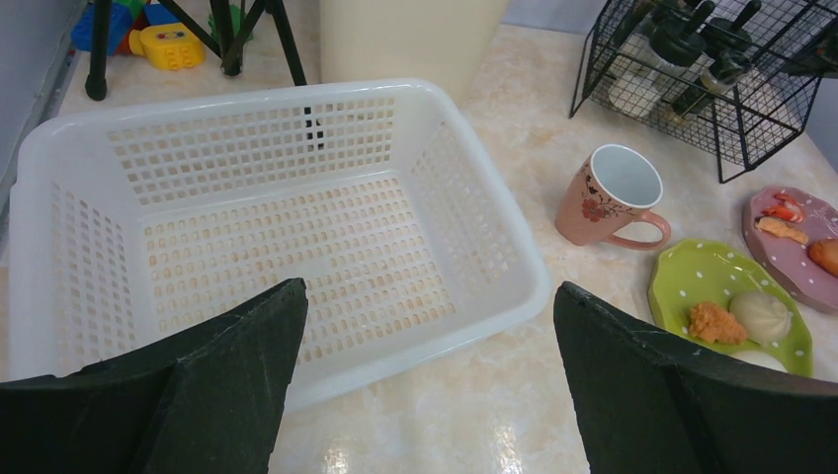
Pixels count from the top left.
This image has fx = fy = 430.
Operator: Which edge of the pink mug, right or left as the camera sees it, should a person grab to hold it at the end nearest the gripper? Format: JSON
Robot: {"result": "left"}
Operator: Of the two sideways gaps around the white basket at x=190, y=201, is the gap to the left border the larger one? Format: JSON
Robot: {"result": "no"}
Operator: To make the centring error on the pink mug worse, should the camera be rotated left or right? Format: JSON
Robot: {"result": "left"}
